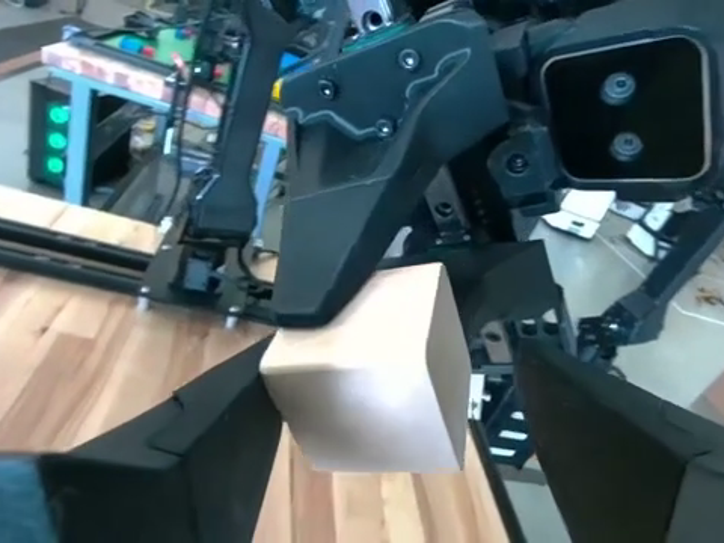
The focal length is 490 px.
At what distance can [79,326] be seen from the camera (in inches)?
20.68

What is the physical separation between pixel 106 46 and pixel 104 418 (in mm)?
1425

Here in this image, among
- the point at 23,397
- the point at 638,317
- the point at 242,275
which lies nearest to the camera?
the point at 23,397

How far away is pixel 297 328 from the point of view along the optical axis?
99mm

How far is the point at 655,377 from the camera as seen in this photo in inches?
98.69

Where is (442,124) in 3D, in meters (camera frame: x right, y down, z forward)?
(0.020, -0.036, 0.119)

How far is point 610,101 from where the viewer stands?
122 millimetres

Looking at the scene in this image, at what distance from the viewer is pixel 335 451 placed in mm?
97

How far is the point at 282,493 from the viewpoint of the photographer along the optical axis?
0.438 meters

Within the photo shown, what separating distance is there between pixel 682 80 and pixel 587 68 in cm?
2.2

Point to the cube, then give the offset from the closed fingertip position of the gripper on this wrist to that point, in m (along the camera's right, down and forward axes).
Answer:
(371, 370), offset (-0.010, -0.003, -0.024)

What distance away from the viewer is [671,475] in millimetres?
60

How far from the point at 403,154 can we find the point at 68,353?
0.498 m

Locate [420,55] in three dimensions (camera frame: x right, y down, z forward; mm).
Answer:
(14, -53, 119)

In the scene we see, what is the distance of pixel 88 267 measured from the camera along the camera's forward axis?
58.7 cm

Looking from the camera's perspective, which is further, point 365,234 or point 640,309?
point 640,309

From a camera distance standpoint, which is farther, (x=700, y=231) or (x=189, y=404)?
(x=700, y=231)

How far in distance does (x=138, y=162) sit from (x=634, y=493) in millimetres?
2573
